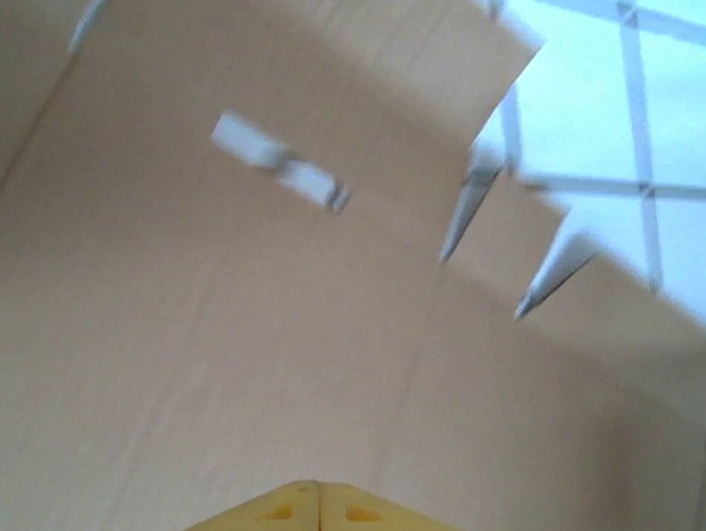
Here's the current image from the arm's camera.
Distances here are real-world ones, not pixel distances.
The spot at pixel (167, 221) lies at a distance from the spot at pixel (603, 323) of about 0.222m.
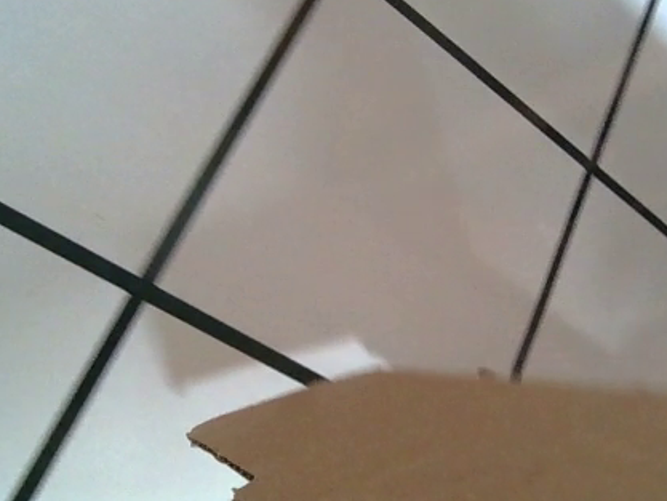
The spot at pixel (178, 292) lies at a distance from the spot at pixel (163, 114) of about 0.040m.
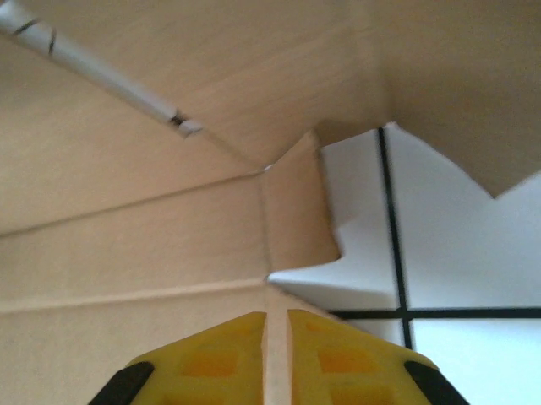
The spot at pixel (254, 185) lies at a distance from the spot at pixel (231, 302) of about 0.055m.
